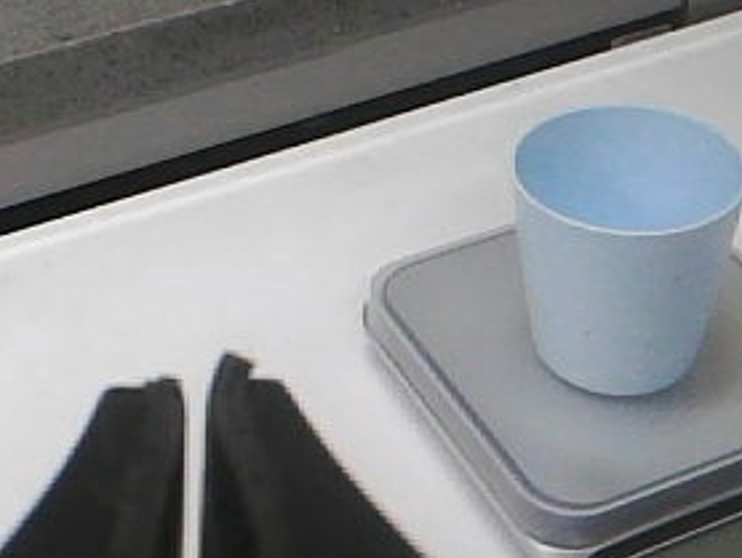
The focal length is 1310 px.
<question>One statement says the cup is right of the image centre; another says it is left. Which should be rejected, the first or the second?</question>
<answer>The second</answer>
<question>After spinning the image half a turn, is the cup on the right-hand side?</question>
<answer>No</answer>
